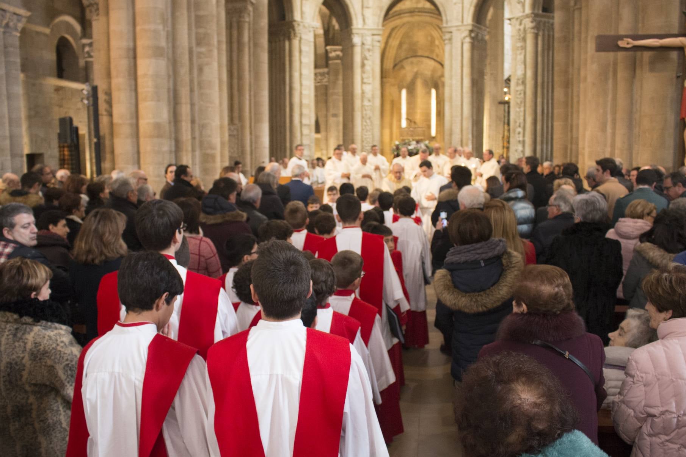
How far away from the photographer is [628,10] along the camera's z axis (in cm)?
1293

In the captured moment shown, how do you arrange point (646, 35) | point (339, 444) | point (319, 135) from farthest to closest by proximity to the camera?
1. point (319, 135)
2. point (646, 35)
3. point (339, 444)

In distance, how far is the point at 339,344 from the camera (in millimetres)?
2622

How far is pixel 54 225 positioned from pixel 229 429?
131 inches

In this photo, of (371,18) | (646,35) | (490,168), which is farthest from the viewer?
(371,18)

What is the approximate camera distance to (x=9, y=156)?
1268 cm

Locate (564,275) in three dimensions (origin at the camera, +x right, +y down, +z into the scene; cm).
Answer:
(97, 21, 314)

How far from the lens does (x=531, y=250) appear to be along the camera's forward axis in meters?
5.72

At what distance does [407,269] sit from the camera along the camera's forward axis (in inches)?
278

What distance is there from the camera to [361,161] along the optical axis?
1729cm

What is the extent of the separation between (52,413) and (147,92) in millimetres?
9329

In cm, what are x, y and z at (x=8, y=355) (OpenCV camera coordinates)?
(-155, 59, 327)

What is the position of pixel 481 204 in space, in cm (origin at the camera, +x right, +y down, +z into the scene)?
(128, -23, 662)

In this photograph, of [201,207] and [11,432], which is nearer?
[11,432]

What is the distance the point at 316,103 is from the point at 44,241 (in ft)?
95.1

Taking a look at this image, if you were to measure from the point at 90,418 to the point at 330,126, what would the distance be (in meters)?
30.5

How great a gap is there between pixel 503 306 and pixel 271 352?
7.26 ft

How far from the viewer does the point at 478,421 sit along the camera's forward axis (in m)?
1.76

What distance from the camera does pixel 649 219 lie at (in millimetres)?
5781

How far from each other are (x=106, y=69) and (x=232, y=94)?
7424 mm

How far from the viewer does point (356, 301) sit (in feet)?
14.2

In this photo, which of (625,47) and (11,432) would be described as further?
(625,47)

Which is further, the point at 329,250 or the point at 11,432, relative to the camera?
the point at 329,250
